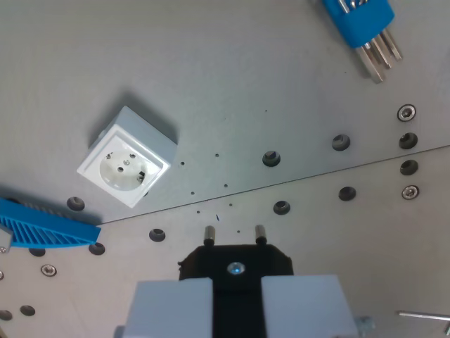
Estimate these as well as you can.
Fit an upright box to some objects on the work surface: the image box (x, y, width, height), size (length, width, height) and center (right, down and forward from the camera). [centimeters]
- white power socket: [77, 106, 100, 102], [6.2, 6.2, 5.0], [-8.8, -1.4, 39.9] cm

